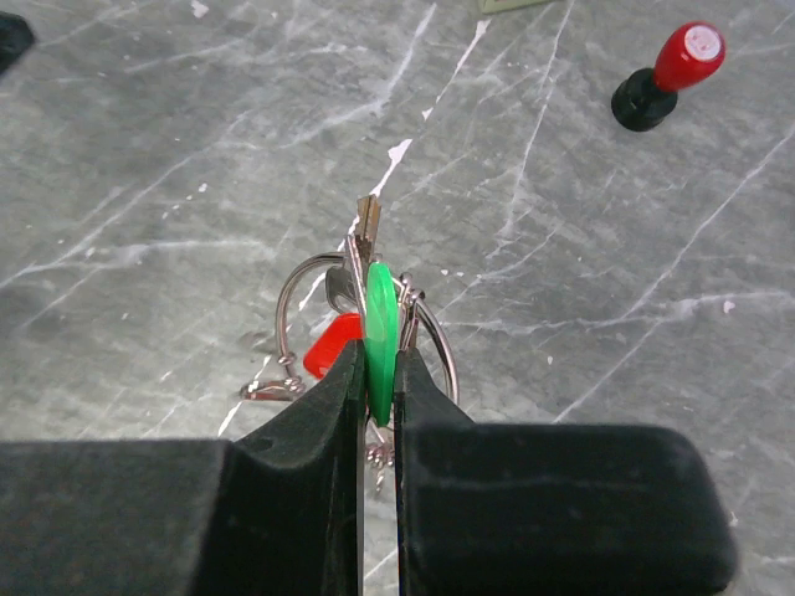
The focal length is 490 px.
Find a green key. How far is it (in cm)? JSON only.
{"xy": [381, 322], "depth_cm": 13.2}
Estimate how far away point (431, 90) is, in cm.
35.4
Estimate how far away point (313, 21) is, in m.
0.354
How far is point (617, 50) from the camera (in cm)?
37.4
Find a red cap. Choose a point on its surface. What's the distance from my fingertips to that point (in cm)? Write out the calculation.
Where the fingertips would meet: pixel (396, 349), depth ≈ 14.9 cm
Red cap: pixel (693, 52), depth ≈ 29.3 cm
Forward = object depth - fingertip depth = 29.3 - 14.9 = 14.4 cm
Right of the fingertips ≈ 17.7 cm
Down from the fingertips ≈ -16.4 cm
Straight-line distance = √(forward² + right² + down²) = √(14.4² + 17.7² + (-16.4)²) = 28.1 cm
